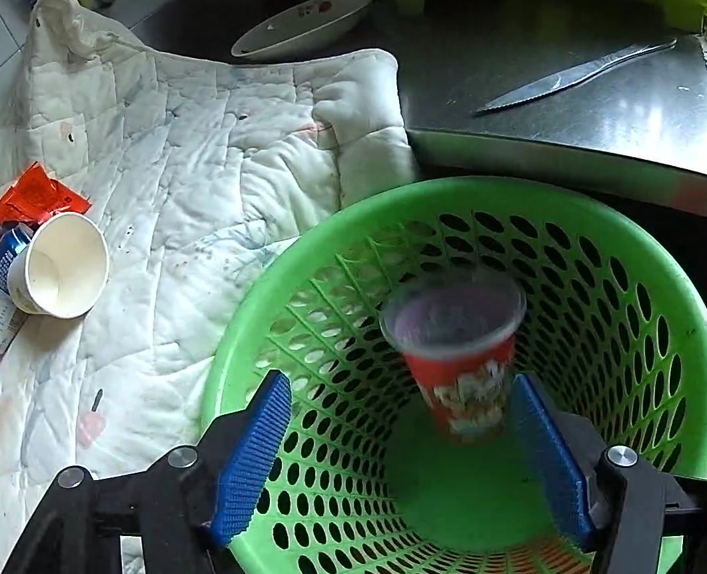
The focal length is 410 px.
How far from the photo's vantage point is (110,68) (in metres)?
0.450

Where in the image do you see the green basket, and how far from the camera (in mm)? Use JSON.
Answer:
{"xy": [700, 339], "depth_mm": 139}

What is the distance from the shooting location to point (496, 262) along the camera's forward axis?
277 millimetres

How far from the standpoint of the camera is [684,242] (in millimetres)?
198

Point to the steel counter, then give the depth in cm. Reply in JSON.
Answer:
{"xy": [633, 133], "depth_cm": 18.4}

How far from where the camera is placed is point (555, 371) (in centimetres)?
33.5

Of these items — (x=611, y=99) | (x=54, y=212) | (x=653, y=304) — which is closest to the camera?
(x=653, y=304)

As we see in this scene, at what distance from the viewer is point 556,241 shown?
0.760ft

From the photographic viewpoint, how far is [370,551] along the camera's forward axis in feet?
0.778

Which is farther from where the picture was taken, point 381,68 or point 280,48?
point 280,48

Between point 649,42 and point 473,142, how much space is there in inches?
8.18

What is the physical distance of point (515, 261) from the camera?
0.882 ft

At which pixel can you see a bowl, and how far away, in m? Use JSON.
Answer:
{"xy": [306, 23], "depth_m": 0.459}

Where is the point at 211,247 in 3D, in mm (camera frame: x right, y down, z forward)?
(-86, -23, 237)

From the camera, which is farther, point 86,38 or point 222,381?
point 86,38

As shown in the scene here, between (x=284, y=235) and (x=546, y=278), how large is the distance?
0.181 m

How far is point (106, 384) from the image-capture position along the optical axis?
0.668 feet

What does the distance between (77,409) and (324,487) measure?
6.95 inches

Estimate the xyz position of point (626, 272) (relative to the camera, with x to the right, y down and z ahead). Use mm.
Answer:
(152, -7, 193)

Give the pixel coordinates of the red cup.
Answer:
(460, 353)

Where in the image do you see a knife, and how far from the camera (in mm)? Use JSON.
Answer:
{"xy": [573, 76], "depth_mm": 228}

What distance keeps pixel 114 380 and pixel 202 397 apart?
0.180ft
